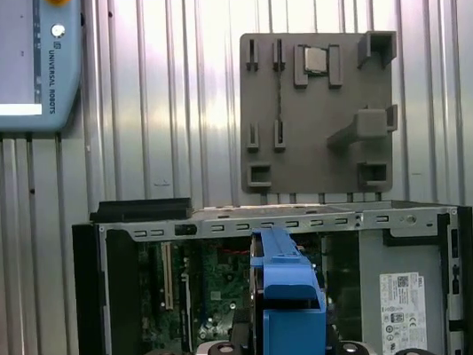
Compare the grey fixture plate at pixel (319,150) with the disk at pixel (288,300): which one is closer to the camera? The disk.
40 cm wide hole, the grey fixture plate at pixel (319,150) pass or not Yes.
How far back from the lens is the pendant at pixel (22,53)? Approx. 44.9 cm.
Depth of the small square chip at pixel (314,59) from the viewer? Approx. 47.0 cm.
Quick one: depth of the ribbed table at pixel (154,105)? Approx. 48.4 cm.
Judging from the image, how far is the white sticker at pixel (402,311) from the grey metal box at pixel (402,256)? Approx. 5.3 cm.
